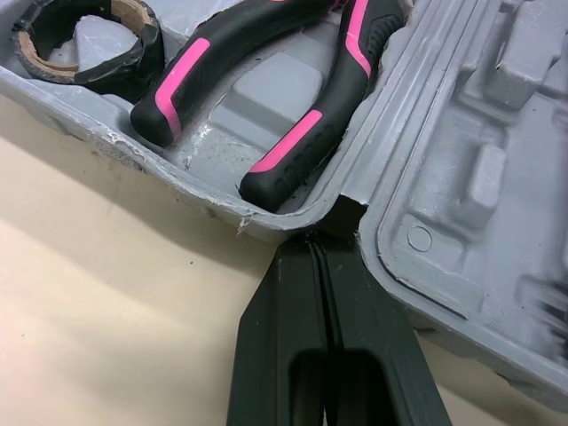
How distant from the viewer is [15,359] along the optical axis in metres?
0.085

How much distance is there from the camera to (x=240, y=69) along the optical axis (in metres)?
0.109

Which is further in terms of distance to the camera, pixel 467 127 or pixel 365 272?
pixel 467 127

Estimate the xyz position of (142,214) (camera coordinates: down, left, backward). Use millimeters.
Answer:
(0, 41, -104)

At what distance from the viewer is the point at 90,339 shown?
0.291 ft

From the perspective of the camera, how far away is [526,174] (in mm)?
109

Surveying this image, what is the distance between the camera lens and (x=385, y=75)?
10.2 cm

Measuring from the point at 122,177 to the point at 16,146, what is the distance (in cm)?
3.4

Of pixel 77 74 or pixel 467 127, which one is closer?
pixel 77 74

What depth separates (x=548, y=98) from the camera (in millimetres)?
123

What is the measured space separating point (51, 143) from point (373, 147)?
9.8cm

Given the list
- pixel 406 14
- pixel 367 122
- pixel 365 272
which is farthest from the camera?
pixel 406 14

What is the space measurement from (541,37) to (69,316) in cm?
17.3

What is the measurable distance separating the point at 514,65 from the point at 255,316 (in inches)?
4.52

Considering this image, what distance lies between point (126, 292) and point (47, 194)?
40 mm

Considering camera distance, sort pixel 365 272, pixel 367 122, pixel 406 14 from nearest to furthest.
pixel 365 272 < pixel 367 122 < pixel 406 14

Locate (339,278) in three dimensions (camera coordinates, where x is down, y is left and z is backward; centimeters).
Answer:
(1.3, -1.2, -7.1)

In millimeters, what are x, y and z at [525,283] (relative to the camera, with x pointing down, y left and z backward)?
(19, -68, -95)

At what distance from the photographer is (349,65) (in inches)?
3.98

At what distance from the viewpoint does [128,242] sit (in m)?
0.100

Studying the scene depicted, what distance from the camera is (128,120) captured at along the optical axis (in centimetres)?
9.1

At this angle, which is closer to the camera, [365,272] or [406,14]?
[365,272]

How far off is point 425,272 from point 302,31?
0.091 meters
